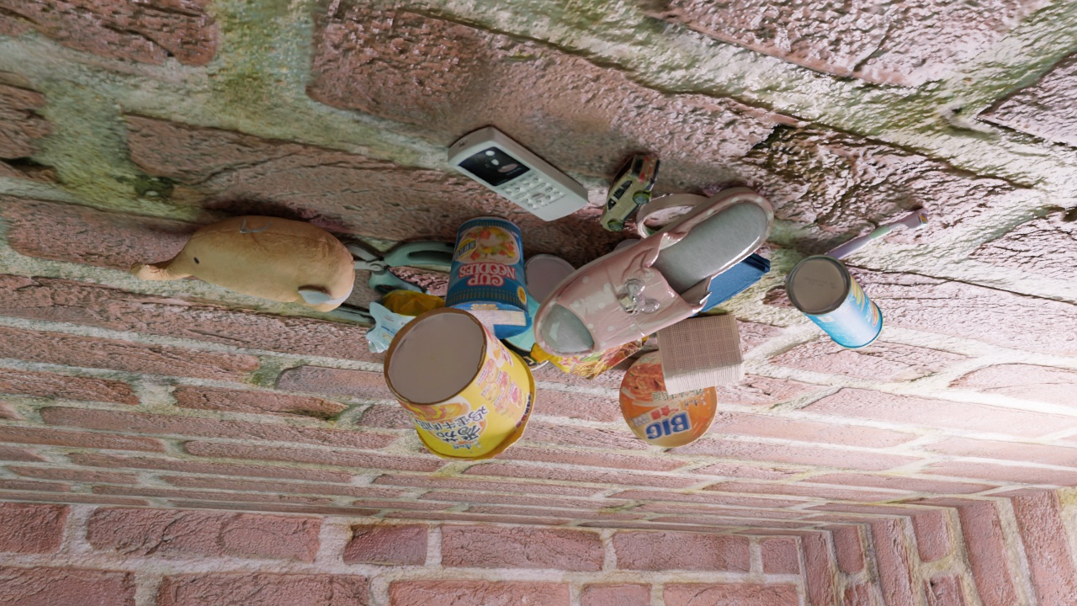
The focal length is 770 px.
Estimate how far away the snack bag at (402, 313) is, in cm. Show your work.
Opposite edges: (370, 351), (441, 297)
Actual size: about 11.8 cm
Apparent size = sqrt((441 - 370)^2 + (351 - 297)^2) = 89 px
Distance = focal length * actual size / apparent size = 770 * 11.8 / 89 = 102.1 cm
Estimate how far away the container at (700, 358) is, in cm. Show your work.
Opposite edges: (660, 359), (740, 345)
Actual size: about 11.5 cm
Apparent size = sqrt((740 - 660)^2 + (359 - 345)^2) = 81 px
Distance = focal length * actual size / apparent size = 770 * 11.5 / 81 = 109.3 cm
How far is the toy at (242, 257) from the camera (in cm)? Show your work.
Opposite edges: (134, 264), (344, 301)
Actual size: about 22.7 cm
Apparent size = sqrt((344 - 134)^2 + (301 - 264)^2) = 213 px
Distance = focal length * actual size / apparent size = 770 * 22.7 / 213 = 82.1 cm
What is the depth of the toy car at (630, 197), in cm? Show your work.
Opposite edges: (651, 153), (610, 231)
Actual size: about 8.5 cm
Apparent size = sqrt((651 - 610)^2 + (231 - 153)^2) = 88 px
Distance = focal length * actual size / apparent size = 770 * 8.5 / 88 = 74.4 cm
